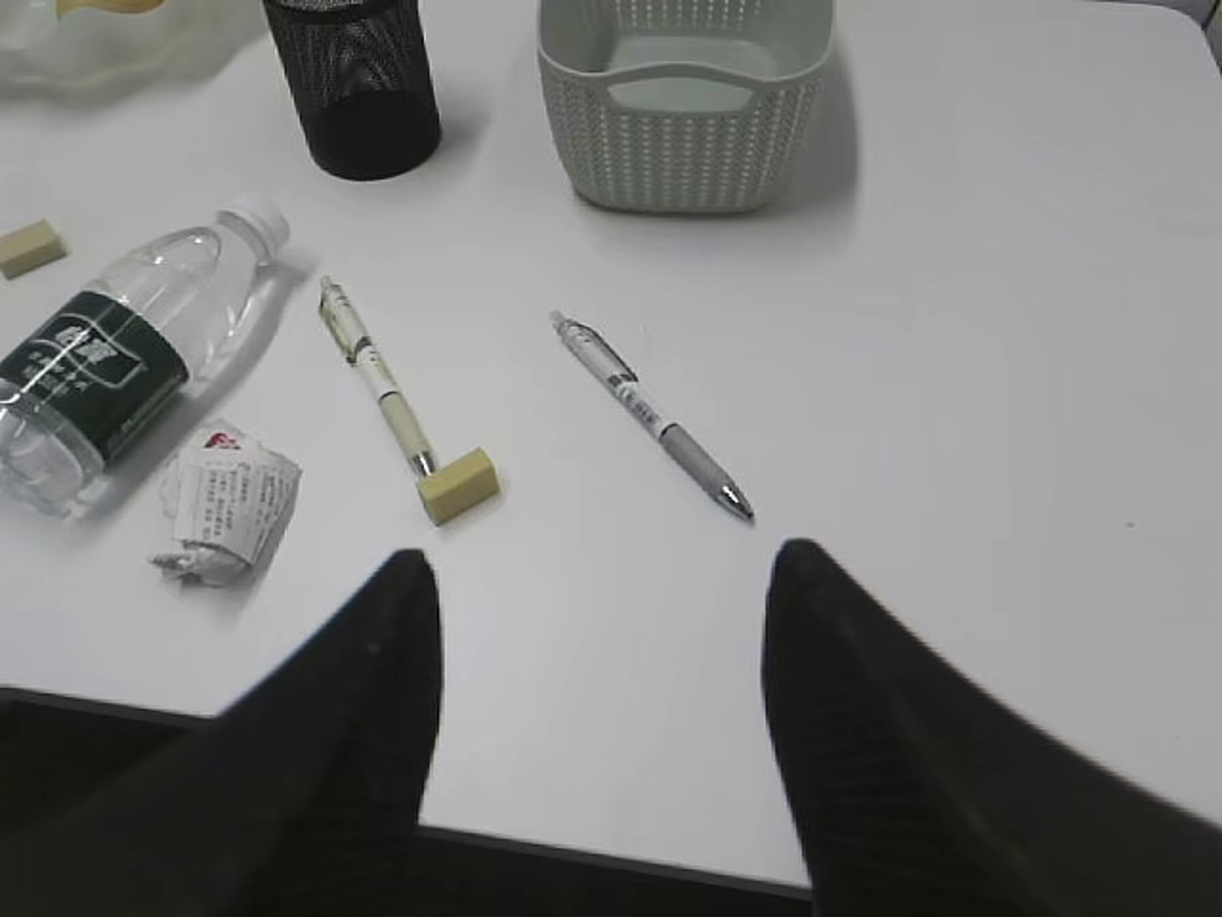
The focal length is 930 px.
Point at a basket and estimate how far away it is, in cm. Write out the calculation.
Location: (686, 113)
Edges: (547, 107), (814, 107)
Apparent size = 814 - 547 = 267 px
Actual size ~ 13.0 cm
Distance = focal length * actual size / apparent size = 930 * 13.0 / 267 = 45.3 cm
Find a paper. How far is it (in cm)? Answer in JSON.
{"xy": [228, 503], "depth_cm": 36.9}
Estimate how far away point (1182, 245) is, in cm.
48.6
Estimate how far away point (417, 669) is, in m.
0.108
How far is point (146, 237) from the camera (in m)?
0.503
